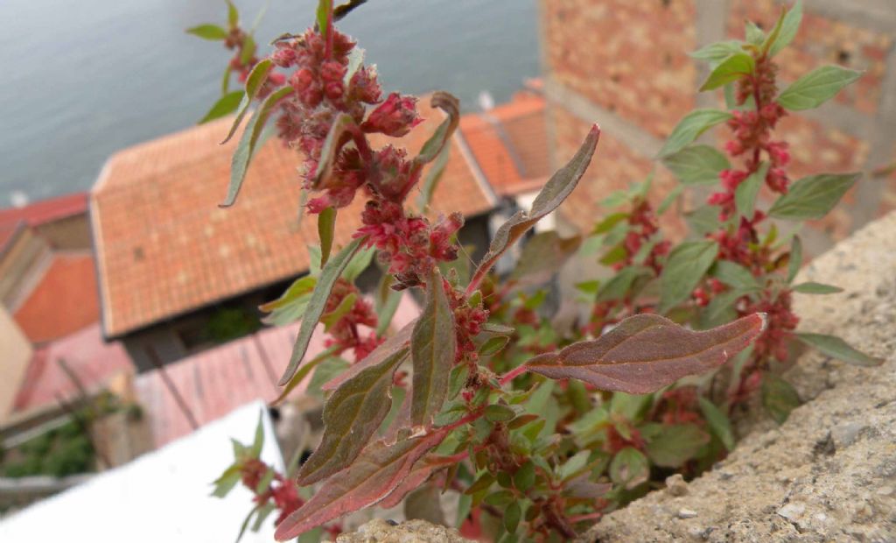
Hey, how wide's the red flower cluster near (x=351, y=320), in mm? 12 millimeters
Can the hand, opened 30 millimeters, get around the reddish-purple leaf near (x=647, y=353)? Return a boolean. True
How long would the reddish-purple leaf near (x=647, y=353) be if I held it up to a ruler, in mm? 44 millimeters
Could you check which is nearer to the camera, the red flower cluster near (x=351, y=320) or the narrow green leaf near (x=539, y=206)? The narrow green leaf
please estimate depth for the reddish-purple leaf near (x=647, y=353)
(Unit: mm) 154 millimeters
